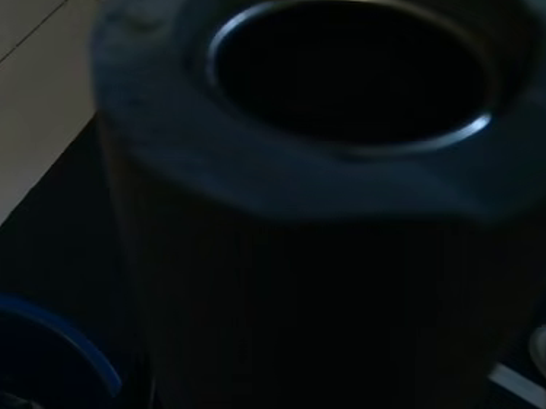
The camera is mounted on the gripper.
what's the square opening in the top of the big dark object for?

The opening is round, not square; its purpose isn't clear.

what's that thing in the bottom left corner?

It looks like a dark round container with a blue rim, only partly in view.

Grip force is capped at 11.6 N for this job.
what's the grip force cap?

11.6 N

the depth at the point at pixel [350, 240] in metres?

0.041 m.

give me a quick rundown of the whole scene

A big dark cylinder with a thick grey-blue top and a shiny metal ring around its hole fills most of the view. Part of a blue-rimmed object shows at lower left, and there's a pale floor at upper left. The shot is dim and a bit blurry.

